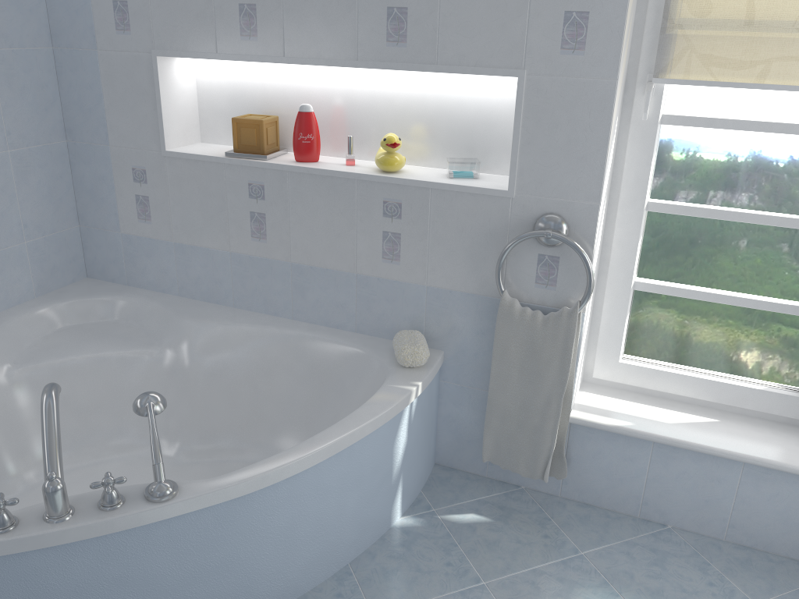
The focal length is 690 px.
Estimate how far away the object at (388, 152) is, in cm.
221.7
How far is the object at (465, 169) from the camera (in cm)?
217.4
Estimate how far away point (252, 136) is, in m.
2.340
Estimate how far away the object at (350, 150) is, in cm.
229.0
